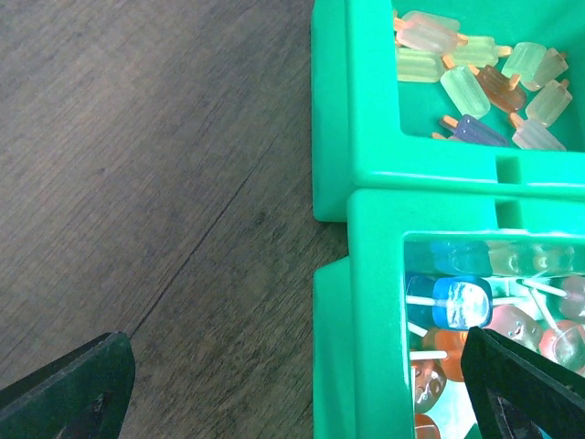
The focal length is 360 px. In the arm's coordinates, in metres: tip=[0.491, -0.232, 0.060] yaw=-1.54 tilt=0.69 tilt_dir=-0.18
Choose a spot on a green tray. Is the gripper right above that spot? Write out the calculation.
Green tray: pixel (362, 397)
Going straight down, the gripper lands at: (278, 340)
Offset right in the image ≈ 0.006 m
Offset up in the image ≈ -0.005 m
Image right, in the arm's axes = (cos(yaw), sin(yaw)) = (cos(-1.54), sin(-1.54)) = (0.031, -1.000)
Image up, in the arm's axes = (-sin(yaw), cos(yaw)) = (1.000, 0.031)
Move = offset right × image right + offset up × image up = 0.006 × (0.031, -1.000) + (-0.005) × (1.000, 0.031) = (-0.005, -0.006) m
Target = tip + move = (0.491, -0.232) + (-0.005, -0.006) = (0.486, -0.238) m
Distance to move = √((-0.005)² + (-0.006)²) = 0.008 m
Lined up (within 0.02 m)? 0.008 < 0.02, so yes
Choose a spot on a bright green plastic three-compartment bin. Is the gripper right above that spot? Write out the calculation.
Bright green plastic three-compartment bin: pixel (375, 123)
Going straight down, the gripper lands at: (278, 340)
Offset right in the image ≈ 0.011 m
Offset up in the image ≈ 0.049 m
Image right, in the arm's axes = (cos(yaw), sin(yaw)) = (cos(-1.54), sin(-1.54)) = (0.031, -1.000)
Image up, in the arm's axes = (-sin(yaw), cos(yaw)) = (1.000, 0.031)
Move = offset right × image right + offset up × image up = 0.011 × (0.031, -1.000) + 0.049 × (1.000, 0.031) = (0.049, -0.009) m
Target = tip + move = (0.491, -0.232) + (0.049, -0.009) = (0.540, -0.241) m
Distance to move = √(0.049² + (-0.009)²) = 0.050 m
Lined up (within 0.02 m)? 0.050 ≥ 0.02, so no
